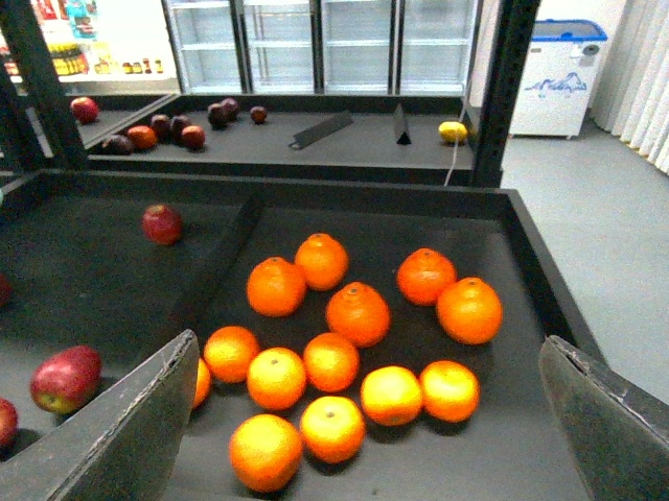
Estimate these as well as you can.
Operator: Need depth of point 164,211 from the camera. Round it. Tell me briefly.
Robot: About 34 in.
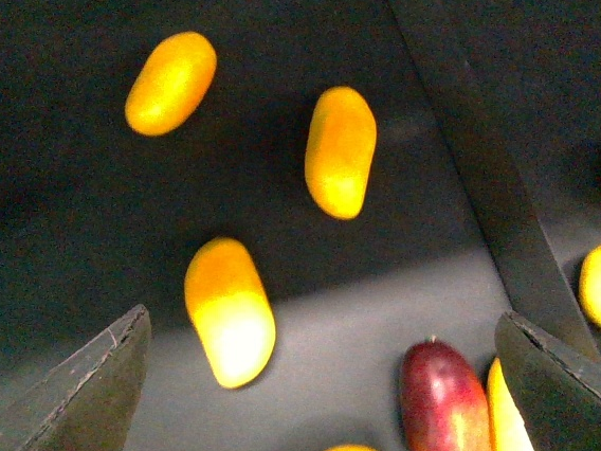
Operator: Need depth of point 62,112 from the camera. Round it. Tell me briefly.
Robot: About 17 in.
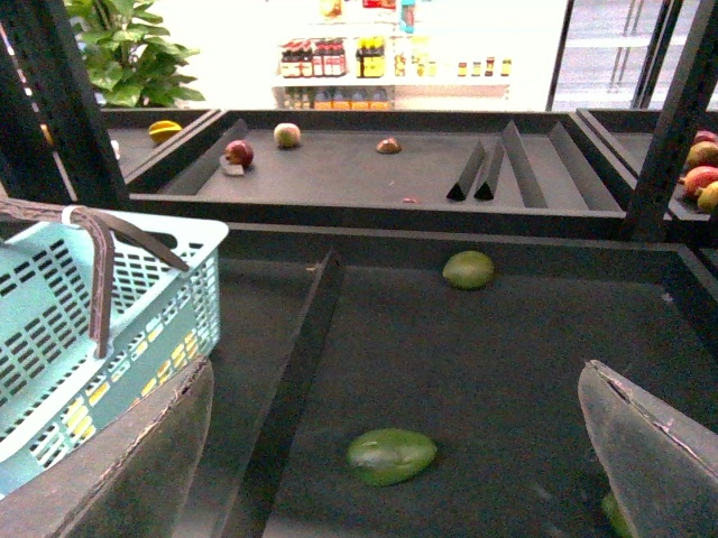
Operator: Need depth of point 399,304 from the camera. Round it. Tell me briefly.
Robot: About 31 in.
